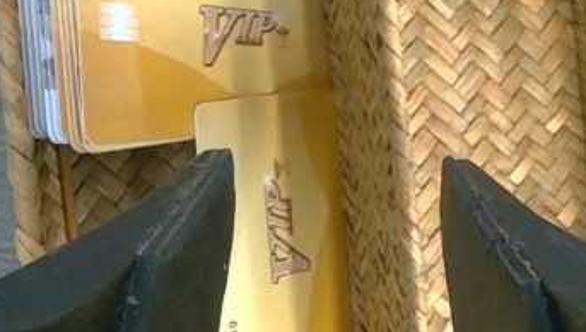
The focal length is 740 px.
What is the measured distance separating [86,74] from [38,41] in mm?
12

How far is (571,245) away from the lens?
9.5cm

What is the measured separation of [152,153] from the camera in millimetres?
217

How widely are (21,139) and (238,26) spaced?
0.064 metres

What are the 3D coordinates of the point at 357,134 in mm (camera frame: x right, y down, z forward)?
(18, -9, 202)

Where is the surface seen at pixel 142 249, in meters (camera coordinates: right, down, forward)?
(-0.019, 0.010, 0.096)

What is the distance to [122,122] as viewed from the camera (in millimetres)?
167

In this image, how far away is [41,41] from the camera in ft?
0.518

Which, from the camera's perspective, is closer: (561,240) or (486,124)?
(561,240)

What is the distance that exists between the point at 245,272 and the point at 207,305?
0.231 feet

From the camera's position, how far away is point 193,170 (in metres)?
0.134

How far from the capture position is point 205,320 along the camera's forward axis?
0.123m

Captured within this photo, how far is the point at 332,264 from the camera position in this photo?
219mm

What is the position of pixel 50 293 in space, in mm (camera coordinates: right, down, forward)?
(-25, 13, 81)

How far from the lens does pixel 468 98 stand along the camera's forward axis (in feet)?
0.762

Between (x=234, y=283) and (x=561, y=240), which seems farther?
(x=234, y=283)

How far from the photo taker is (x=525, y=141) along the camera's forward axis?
237 millimetres

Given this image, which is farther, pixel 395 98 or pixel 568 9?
pixel 568 9

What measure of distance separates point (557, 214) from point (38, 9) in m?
0.171

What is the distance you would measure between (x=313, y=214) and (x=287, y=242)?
1.2 centimetres

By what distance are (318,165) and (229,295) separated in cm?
4.6

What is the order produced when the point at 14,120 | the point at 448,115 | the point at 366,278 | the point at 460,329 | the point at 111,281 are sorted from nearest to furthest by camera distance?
the point at 111,281 → the point at 460,329 → the point at 14,120 → the point at 366,278 → the point at 448,115

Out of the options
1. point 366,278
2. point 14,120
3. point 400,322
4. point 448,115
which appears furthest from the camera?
point 448,115
